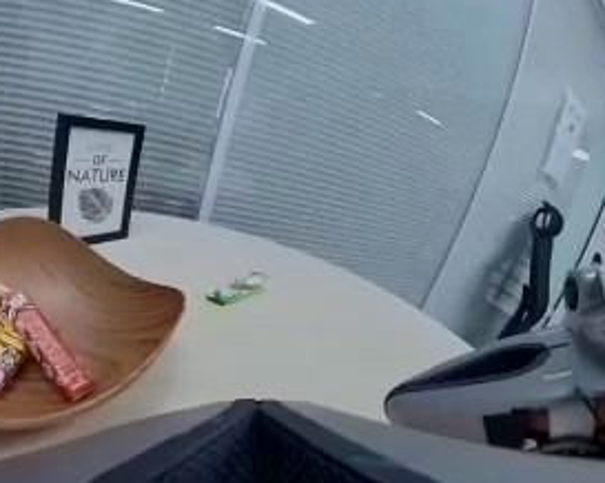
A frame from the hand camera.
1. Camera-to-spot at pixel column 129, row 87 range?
About 674 millimetres
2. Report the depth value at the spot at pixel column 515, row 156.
About 1408 millimetres
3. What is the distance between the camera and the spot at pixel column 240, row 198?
About 896 millimetres
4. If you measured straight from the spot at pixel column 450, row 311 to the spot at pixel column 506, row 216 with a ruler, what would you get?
About 543 millimetres
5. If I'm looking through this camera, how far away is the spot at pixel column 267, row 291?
About 527 millimetres
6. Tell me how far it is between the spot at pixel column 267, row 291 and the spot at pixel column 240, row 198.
About 435 millimetres
